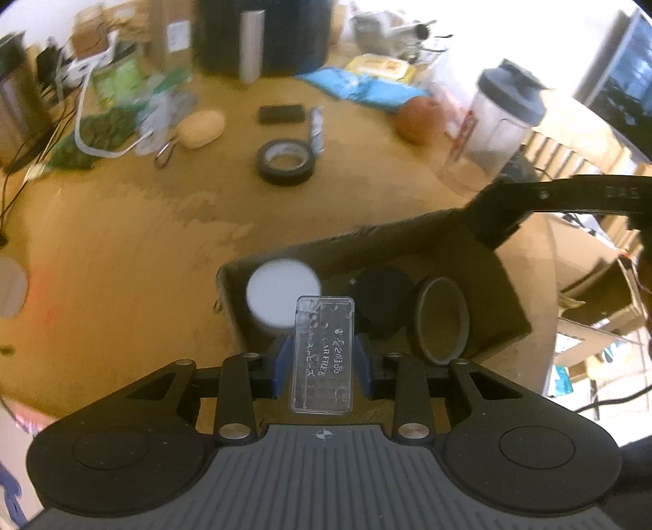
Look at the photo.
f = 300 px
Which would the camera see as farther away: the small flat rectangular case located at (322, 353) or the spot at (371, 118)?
the spot at (371, 118)

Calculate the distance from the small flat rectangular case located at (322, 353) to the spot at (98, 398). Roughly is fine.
24 cm

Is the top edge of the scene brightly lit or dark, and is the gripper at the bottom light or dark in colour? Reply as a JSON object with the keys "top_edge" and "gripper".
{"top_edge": "brightly lit", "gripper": "dark"}

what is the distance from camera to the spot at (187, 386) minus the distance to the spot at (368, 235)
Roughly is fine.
-17 cm

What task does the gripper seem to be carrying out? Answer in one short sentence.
It seems to be placing a small clear item into an open box or taking it out.

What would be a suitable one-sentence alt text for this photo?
A black gripper holds a small clear rectangular item over an open box on a cluttered wooden table.

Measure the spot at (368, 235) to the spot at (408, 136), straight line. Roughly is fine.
26 cm

